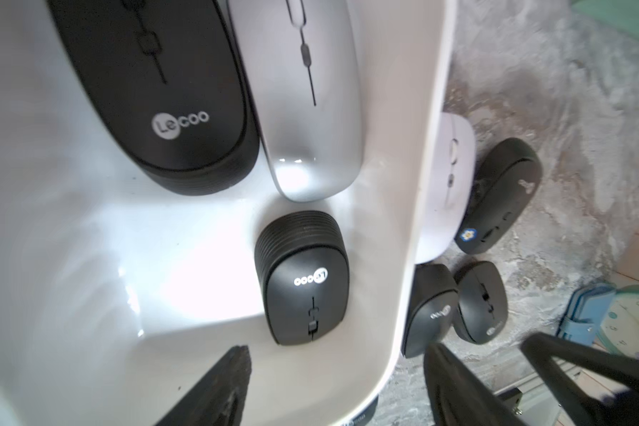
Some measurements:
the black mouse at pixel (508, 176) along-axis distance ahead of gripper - 0.116 metres
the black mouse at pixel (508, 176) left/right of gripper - right
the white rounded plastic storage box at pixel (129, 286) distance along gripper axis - 0.042 metres
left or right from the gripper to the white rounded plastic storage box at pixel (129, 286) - left
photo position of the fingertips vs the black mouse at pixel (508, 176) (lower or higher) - lower
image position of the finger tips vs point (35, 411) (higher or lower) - higher
